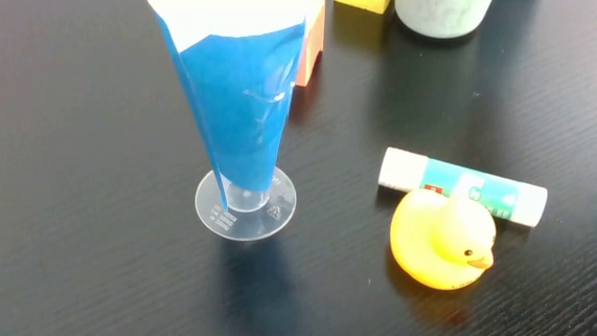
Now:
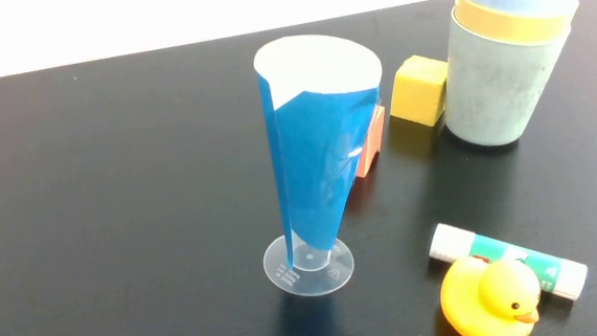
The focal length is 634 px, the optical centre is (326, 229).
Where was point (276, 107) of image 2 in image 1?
[180, 49]
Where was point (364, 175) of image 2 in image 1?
[305, 83]
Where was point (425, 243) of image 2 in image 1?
[374, 167]
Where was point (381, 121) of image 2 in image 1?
[321, 18]
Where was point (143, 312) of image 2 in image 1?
[63, 274]
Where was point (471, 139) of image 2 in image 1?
[427, 32]
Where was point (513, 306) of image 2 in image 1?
[466, 253]
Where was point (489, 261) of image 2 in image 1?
[442, 191]
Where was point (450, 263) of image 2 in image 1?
[401, 192]
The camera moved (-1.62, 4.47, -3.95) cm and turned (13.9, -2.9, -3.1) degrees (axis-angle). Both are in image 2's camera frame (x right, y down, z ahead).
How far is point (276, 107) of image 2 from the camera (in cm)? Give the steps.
In image 1: (180, 49)
Lens distortion: small
Without the rotation = (180, 49) rotated by (-13.9, 2.9, 3.1) degrees = (224, 202)
Shift in y = 202 - 107 = 95 px
Pixels from centre = 202 - 229 = -27 px
Depth = (focal length * move down - pixels from centre * move ahead) / shift = (634 * 4.47 - (-27) * (-3.95)) / 95 = (2833.98 - 106.65) / 95 = 2727.33 / 95 = 28.7 cm
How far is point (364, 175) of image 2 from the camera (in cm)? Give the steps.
In image 1: (305, 83)
Lens distortion: small
Without the rotation = (305, 83) rotated by (-13.9, 2.9, 3.1) degrees = (341, 239)
Shift in y = 239 - 175 = 64 px
Pixels from centre = 239 - 229 = 10 px
Depth = (focal length * move down - pixels from centre * move ahead) / shift = (634 * 4.47 - 10 * (-3.95)) / 64 = (2833.98 - (-39.5)) / 64 = 2873.48 / 64 = 44.9 cm
